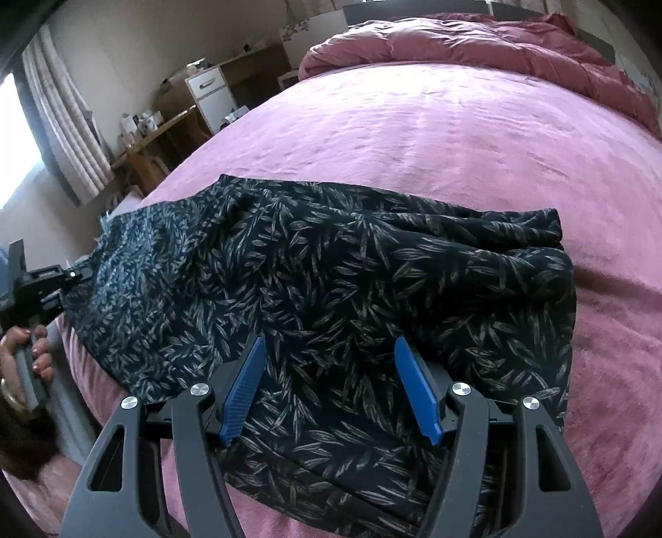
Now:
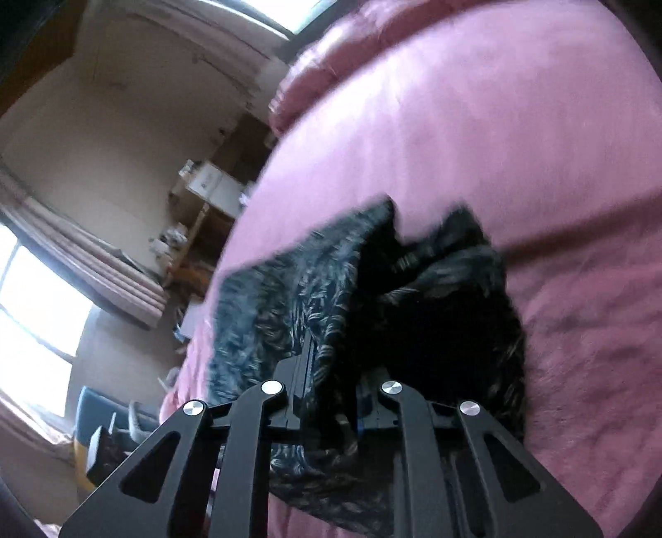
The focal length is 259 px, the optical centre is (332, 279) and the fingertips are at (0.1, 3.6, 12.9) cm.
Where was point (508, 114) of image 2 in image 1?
[568, 172]
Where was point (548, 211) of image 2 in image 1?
[584, 253]
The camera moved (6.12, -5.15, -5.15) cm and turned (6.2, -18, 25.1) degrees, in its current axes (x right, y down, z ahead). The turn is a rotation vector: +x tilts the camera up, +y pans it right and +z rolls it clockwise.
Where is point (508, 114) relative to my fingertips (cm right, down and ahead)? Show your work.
In image 1: (568, 172)
Lens distortion: too large to triangulate
Estimated depth ~ 16.6 cm
Right of the camera ~ 17.0 cm
Down from the camera ~ -16.0 cm
Offset = (right, down, depth) - fingertips = (17.0, -16.0, 16.6) - (0.1, 3.6, 12.9) = (16.9, -19.6, 3.7) cm
Between the fingers? no
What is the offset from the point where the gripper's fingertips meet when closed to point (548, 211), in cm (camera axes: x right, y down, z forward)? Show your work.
In image 1: (584, 253)
Lens distortion: too large to triangulate
Estimated depth ~ 11.4 cm
Right of the camera ~ 13.4 cm
Down from the camera ~ -4.2 cm
Offset = (right, down, depth) - fingertips = (13.4, -4.2, 11.4) - (0.1, 3.6, 12.9) = (13.3, -7.8, -1.5) cm
Between the fingers? no
